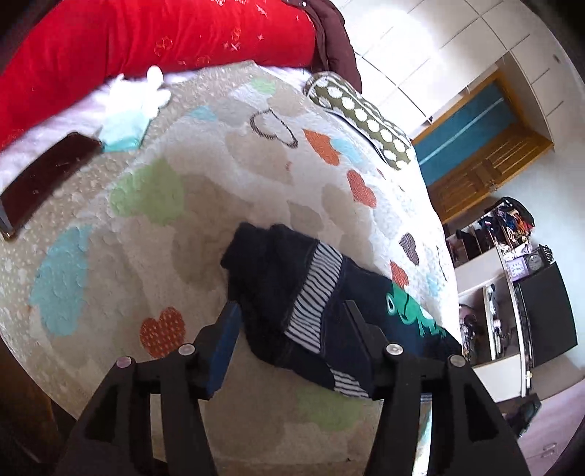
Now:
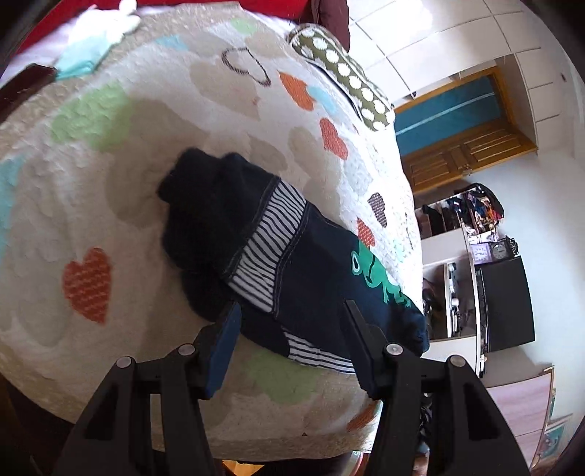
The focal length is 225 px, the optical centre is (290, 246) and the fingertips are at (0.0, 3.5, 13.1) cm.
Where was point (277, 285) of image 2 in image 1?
[323, 331]
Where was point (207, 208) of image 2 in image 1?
[262, 274]
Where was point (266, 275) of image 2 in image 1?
[314, 323]
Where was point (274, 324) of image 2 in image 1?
[321, 363]
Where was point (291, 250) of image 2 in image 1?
[333, 301]
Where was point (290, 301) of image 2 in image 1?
[334, 343]
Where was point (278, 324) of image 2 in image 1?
[324, 362]
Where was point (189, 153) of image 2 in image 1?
[241, 228]
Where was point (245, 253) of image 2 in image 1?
[295, 307]
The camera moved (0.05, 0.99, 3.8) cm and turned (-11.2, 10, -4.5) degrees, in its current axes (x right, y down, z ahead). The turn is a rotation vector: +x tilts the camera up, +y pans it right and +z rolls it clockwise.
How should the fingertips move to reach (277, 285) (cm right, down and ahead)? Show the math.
Match in image 1: (323, 331)
Lens distortion: small
With the camera's turn undone = (323, 331) rotated by (11.2, -10, 4.5) degrees = (278, 284)
Disparity in x = 278 - 277 = 1 px, too small to triangulate
Depth by eye ~ 18.2 cm
Right of the camera ~ -1.0 cm
Down from the camera ~ 3.3 cm
Offset = (right, down, depth) - fingertips = (-1.0, 3.3, 18.2) - (0.0, 3.5, 13.1) = (-1.0, -0.2, 5.1) cm
Between the fingers? no
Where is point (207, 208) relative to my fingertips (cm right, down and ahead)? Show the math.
Match in image 1: (262, 274)
Lens distortion: too large to triangulate
Depth by eye ~ 14.3 cm
Right of the camera ~ -5.6 cm
Down from the camera ~ -2.6 cm
Offset = (right, down, depth) - fingertips = (-5.6, -2.6, 14.3) - (0.0, 3.5, 13.1) = (-5.6, -6.1, 1.2) cm
Between the fingers? no
